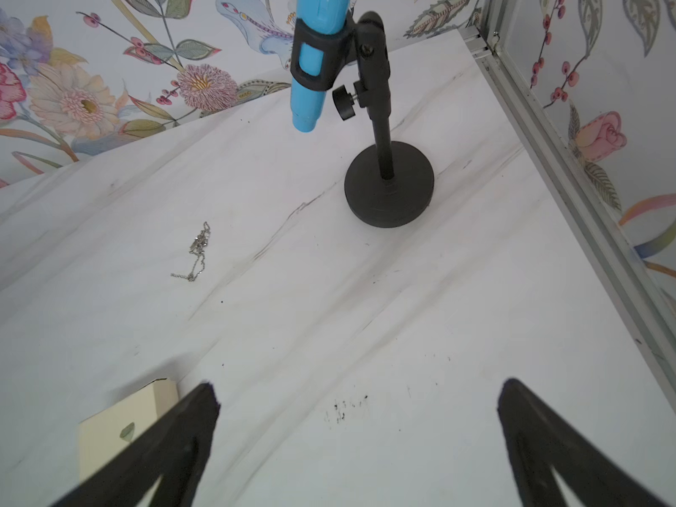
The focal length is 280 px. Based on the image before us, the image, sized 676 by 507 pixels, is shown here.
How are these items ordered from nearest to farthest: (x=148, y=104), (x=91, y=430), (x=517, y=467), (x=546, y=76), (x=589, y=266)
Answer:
(x=517, y=467) < (x=589, y=266) < (x=91, y=430) < (x=546, y=76) < (x=148, y=104)

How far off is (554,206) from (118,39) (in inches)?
22.90

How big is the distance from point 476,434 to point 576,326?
137 mm

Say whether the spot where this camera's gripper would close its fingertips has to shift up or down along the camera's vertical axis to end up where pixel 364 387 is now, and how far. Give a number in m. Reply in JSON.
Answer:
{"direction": "down", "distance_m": 0.080}

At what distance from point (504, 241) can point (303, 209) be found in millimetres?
251

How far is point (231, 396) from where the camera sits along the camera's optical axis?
12.79 inches

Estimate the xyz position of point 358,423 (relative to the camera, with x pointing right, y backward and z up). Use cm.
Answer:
(2.1, -28.5, -15.6)

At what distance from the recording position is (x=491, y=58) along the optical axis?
1.356ft

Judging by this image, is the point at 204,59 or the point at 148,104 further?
the point at 148,104

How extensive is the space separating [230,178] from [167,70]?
168 mm

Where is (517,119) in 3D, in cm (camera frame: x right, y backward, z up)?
(25.0, -37.3, 17.3)

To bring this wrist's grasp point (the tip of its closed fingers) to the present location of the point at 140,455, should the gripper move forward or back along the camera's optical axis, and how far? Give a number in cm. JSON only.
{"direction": "back", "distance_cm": 2.6}

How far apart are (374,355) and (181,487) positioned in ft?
0.772

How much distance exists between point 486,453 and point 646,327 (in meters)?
0.200

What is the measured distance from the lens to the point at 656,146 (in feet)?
0.876

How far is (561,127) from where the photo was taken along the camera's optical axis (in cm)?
37.7

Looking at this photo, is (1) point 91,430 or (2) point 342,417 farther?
(1) point 91,430

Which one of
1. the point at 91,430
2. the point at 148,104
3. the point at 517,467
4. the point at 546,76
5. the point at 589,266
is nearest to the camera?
the point at 517,467

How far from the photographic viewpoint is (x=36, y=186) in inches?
21.58

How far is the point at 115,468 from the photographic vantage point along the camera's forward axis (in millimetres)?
68

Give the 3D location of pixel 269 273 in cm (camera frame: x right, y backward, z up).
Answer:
(-8.6, -36.9, -2.2)

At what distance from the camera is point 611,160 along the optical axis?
0.318 meters

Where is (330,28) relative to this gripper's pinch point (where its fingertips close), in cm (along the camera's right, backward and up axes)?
(-1.1, -8.8, 18.7)

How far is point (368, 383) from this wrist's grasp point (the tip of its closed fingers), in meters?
0.214

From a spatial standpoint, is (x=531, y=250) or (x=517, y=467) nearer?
(x=517, y=467)

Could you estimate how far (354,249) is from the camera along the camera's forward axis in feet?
1.153

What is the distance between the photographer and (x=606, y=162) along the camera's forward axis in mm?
324
